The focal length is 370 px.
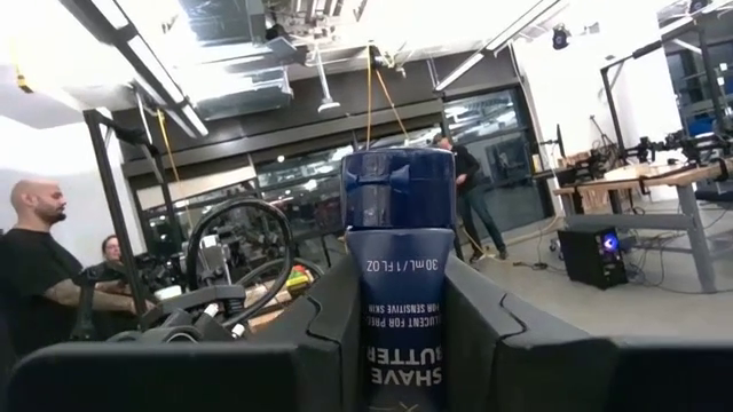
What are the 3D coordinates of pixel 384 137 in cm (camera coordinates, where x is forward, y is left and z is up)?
(492.6, -26.3, 85.6)

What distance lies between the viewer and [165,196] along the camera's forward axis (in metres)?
2.332

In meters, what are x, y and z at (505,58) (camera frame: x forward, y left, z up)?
(5.349, -2.039, 2.076)

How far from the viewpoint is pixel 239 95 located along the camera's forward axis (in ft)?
12.593

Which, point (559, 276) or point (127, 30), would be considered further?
point (559, 276)

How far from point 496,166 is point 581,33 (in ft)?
6.399

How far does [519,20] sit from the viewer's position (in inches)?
179.63

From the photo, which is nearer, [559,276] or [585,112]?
[559,276]

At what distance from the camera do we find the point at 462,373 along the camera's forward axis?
0.266 feet

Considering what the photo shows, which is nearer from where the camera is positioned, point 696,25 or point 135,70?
point 135,70

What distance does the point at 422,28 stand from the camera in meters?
4.128

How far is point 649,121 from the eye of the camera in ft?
12.453

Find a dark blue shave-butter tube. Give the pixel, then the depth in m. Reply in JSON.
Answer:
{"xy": [394, 285], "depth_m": 0.084}

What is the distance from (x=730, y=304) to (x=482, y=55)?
3.888m

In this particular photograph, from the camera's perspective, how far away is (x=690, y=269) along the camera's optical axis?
2.805 m

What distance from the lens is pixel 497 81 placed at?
209.38 inches

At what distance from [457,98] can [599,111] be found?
5.808 feet

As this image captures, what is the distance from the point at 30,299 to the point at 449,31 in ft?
14.712
